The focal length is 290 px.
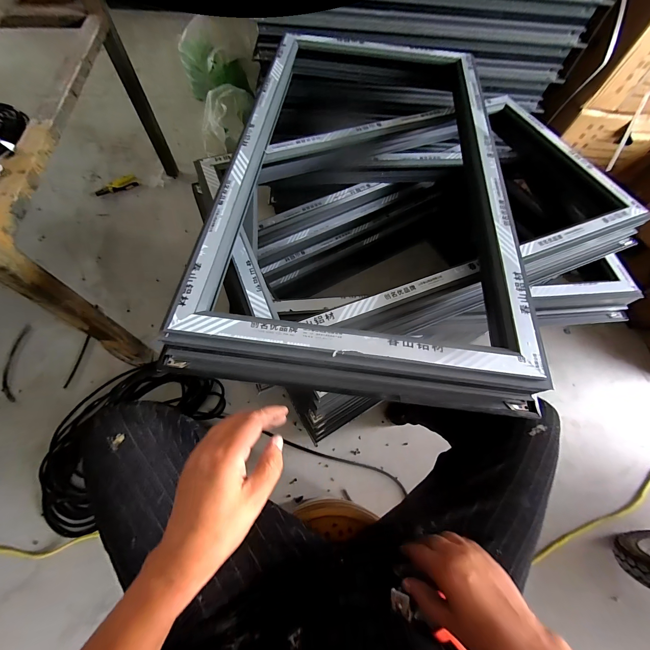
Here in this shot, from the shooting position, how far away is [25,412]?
0.880 meters

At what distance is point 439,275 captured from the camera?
20.21 inches

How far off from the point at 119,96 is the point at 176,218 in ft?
2.177

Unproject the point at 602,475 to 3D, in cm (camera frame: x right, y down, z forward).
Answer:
(85.5, 46.5, 88.8)

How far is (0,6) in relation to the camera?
54.8 centimetres

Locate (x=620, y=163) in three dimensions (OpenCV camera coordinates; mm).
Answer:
(1075, -590, 1049)

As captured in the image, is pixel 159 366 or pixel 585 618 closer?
pixel 159 366

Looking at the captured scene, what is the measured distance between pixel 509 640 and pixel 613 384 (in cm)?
117.5

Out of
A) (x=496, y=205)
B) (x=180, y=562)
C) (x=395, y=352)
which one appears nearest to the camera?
(x=180, y=562)

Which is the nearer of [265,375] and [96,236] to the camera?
[265,375]

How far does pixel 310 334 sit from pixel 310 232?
57.2 cm

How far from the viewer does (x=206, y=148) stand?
1300 mm

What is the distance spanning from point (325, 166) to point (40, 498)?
1181 millimetres

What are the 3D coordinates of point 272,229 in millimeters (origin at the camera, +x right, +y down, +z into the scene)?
(-141, -257, 777)

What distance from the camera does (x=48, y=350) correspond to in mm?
970

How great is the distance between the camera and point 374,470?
85.1cm

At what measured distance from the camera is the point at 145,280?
1.165 metres

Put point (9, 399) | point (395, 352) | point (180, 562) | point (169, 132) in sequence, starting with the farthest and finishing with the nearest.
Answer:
1. point (169, 132)
2. point (9, 399)
3. point (395, 352)
4. point (180, 562)

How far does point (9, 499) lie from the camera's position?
768 mm

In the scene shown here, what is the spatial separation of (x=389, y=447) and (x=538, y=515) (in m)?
0.511

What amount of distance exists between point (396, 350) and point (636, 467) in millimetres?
1088

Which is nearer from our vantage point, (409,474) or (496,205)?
(496,205)

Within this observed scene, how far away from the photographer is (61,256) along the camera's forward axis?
111.2 centimetres
